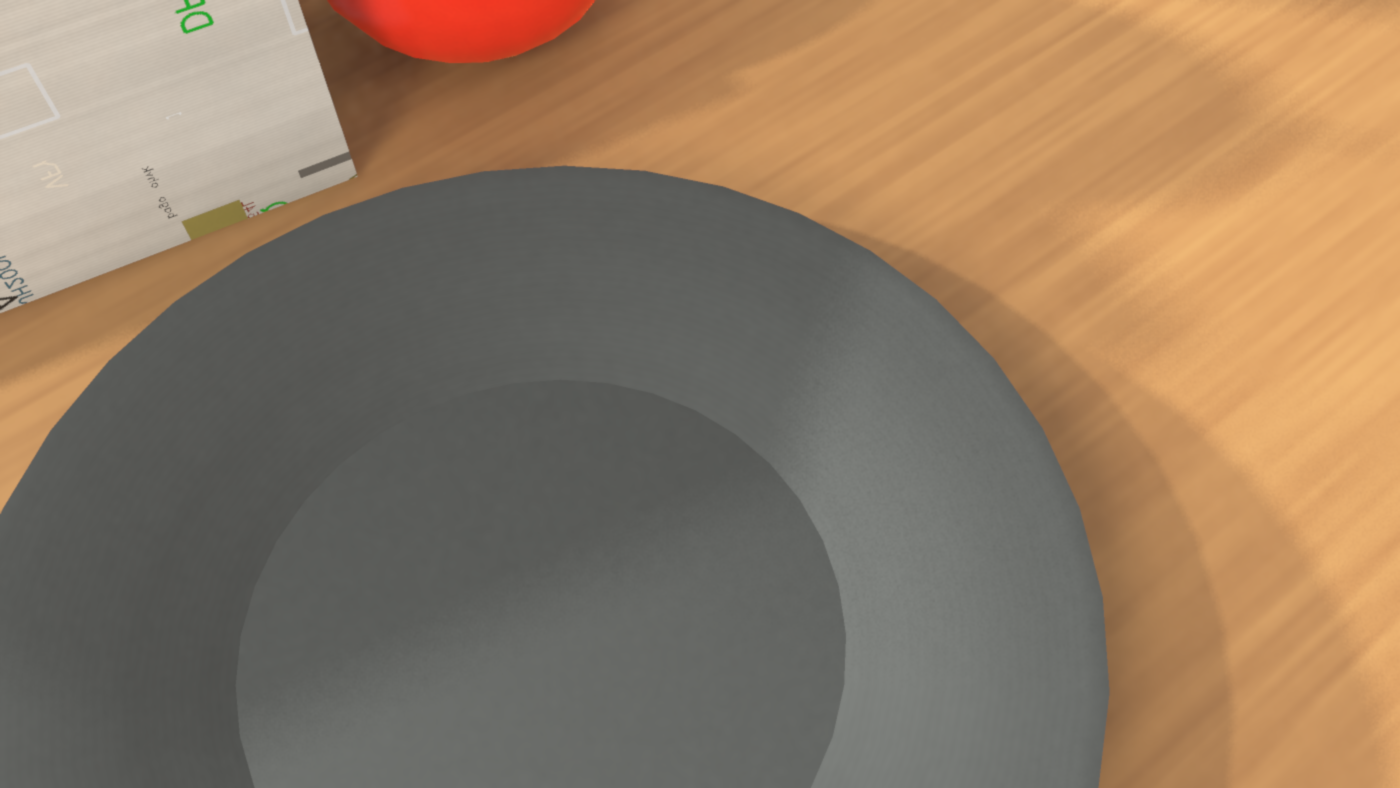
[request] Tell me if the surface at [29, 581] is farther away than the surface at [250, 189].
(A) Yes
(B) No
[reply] B
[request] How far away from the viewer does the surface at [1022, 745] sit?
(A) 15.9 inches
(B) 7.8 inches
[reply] B
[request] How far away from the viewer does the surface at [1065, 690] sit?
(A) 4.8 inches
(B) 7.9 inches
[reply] B
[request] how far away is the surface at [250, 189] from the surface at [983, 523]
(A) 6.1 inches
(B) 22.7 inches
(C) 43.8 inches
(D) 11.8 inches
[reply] A
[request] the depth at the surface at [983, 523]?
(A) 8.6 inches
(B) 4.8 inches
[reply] A
